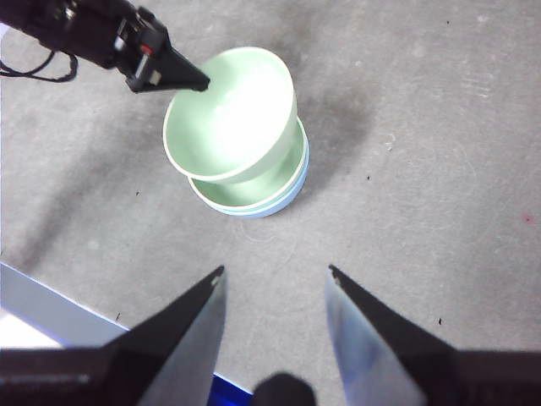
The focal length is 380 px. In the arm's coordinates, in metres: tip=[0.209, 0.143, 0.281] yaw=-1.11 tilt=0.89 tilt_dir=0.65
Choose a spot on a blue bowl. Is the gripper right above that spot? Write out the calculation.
Blue bowl: pixel (297, 181)
Where the gripper would land: (338, 359)
Error right in the picture ≈ -0.025 m
Error up in the picture ≈ 0.164 m
Picture right, in the arm's axes = (cos(yaw), sin(yaw)) = (cos(-1.11), sin(-1.11)) = (0.445, -0.896)
Picture up, in the arm's axes = (-sin(yaw), cos(yaw)) = (0.896, 0.445)
Move = error right * picture right + error up * picture up = -0.025 * (0.445, -0.896) + 0.164 * (0.896, 0.445) = (0.136, 0.095) m
New position = tip + move = (0.209, 0.143) + (0.136, 0.095) = (0.345, 0.238) m
Distance to move = sqrt(0.136^2 + 0.095^2) = 0.166 m
Lined up (within 0.02 m)? 0.166 >= 0.02, so no
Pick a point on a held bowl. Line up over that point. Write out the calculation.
Held bowl: pixel (229, 114)
Where the gripper would land: (338, 359)
Error right in the picture ≈ -0.089 m
Error up in the picture ≈ 0.228 m
Picture right, in the arm's axes = (cos(yaw), sin(yaw)) = (cos(-1.11), sin(-1.11)) = (0.445, -0.896)
Picture up, in the arm's axes = (-sin(yaw), cos(yaw)) = (0.896, 0.445)
Move = error right * picture right + error up * picture up = -0.089 * (0.445, -0.896) + 0.228 * (0.896, 0.445) = (0.165, 0.181) m
New position = tip + move = (0.209, 0.143) + (0.165, 0.181) = (0.374, 0.324) m
Distance to move = sqrt(0.165^2 + 0.181^2) = 0.245 m
Lined up before moving (within 0.02 m)? 0.245 >= 0.02, so no
